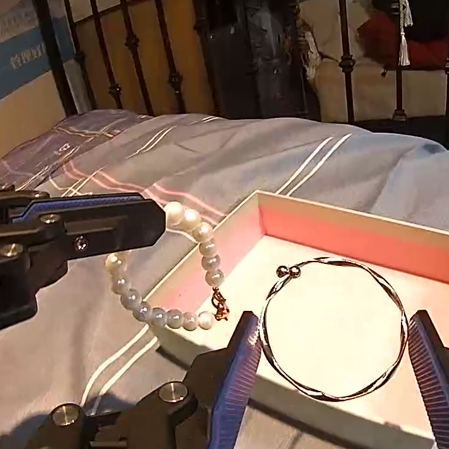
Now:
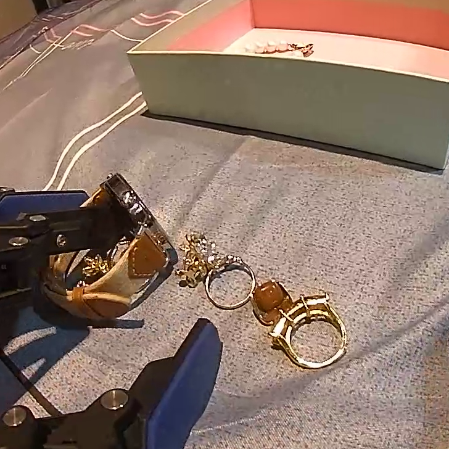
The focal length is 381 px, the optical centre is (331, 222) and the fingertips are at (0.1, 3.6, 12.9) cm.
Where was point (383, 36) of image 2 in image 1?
[393, 266]
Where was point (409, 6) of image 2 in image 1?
[420, 243]
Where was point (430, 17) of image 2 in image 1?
[441, 255]
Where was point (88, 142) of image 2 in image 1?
[110, 378]
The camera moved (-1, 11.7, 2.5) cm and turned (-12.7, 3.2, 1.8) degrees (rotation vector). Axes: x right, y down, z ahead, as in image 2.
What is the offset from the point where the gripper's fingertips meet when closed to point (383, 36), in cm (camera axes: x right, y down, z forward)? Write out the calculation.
In image 1: (393, 266)
Lens distortion: too large to triangulate
Depth ≈ 27.9 cm
Right of the camera ≈ 4.2 cm
Down from the camera ≈ -15.0 cm
From the fingertips = (right, down, depth) − fingertips = (4.2, -15.0, 27.9) − (0.1, 3.6, 12.9) = (4.1, -18.6, 15.0) cm
Between the fingers? no
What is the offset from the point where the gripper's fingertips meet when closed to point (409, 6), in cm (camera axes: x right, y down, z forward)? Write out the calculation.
In image 1: (420, 243)
Lens distortion: too large to triangulate
Depth ≈ 25.2 cm
Right of the camera ≈ 5.9 cm
Down from the camera ≈ -16.4 cm
From the fingertips = (right, down, depth) − fingertips = (5.9, -16.4, 25.2) − (0.1, 3.6, 12.9) = (5.8, -20.0, 12.3) cm
Between the fingers? no
